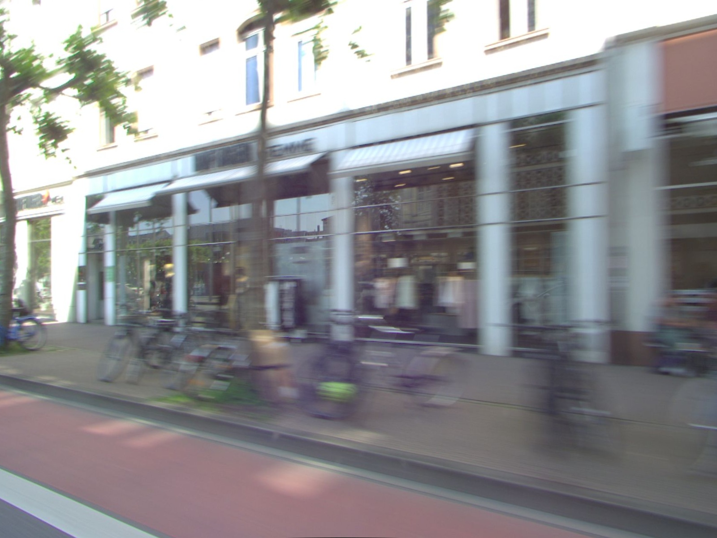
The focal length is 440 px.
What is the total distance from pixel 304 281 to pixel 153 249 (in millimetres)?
8259

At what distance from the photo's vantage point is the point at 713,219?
38.9 feet

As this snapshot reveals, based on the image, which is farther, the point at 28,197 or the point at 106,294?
the point at 28,197

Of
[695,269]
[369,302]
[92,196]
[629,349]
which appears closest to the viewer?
[629,349]

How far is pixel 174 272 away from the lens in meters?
13.0

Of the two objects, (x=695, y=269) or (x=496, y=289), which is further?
(x=695, y=269)

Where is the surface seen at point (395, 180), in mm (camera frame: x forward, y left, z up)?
(12868, -1046, 2471)

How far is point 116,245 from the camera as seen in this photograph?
47.9ft

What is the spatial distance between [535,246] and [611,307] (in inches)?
451

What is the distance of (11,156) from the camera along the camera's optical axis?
9.26 metres

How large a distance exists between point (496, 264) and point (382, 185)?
643 centimetres

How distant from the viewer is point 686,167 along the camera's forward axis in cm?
1218

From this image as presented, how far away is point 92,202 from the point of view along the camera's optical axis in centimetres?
1407

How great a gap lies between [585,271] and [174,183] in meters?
11.4

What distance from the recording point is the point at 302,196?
38.7ft

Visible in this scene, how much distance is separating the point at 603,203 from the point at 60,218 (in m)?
17.6

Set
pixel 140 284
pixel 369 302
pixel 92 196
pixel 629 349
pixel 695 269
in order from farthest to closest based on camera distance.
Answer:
1. pixel 140 284
2. pixel 92 196
3. pixel 695 269
4. pixel 369 302
5. pixel 629 349

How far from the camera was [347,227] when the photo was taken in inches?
411

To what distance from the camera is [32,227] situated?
682 inches

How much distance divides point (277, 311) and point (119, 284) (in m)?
7.41

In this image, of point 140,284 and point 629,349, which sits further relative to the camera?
point 140,284

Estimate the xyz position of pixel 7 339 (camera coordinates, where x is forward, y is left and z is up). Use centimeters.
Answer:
(911, 752, -144)

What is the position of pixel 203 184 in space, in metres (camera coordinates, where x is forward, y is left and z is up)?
(11.12, 3.97, 2.08)
